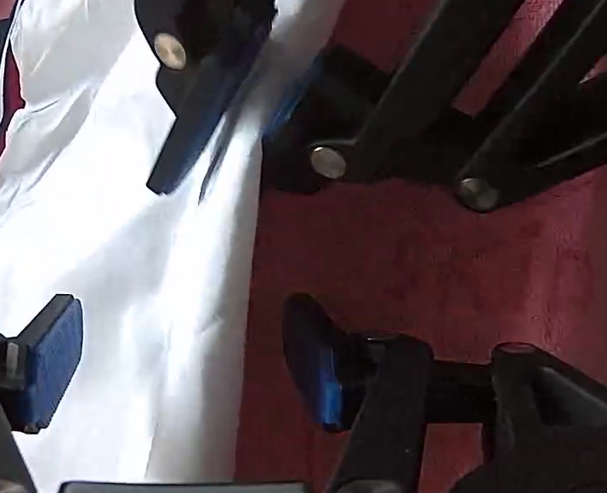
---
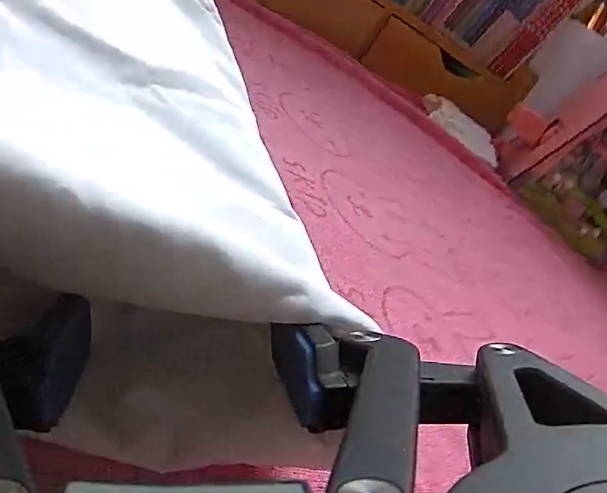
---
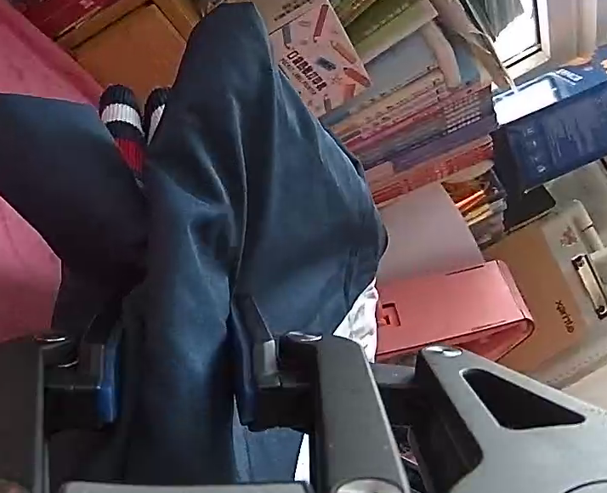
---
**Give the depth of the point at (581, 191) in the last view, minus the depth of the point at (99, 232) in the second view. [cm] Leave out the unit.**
82.8

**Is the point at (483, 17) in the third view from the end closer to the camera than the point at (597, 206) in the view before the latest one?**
yes

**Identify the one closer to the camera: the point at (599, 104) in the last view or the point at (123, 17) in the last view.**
point at (123, 17) in the last view

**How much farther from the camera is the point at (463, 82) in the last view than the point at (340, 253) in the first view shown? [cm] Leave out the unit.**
48.1

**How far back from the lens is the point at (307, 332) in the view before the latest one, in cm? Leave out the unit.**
11.6

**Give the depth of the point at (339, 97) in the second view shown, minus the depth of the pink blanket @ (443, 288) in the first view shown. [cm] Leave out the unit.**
41.1

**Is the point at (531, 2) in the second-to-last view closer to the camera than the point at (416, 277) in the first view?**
no

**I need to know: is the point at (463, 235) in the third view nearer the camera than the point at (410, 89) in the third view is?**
no

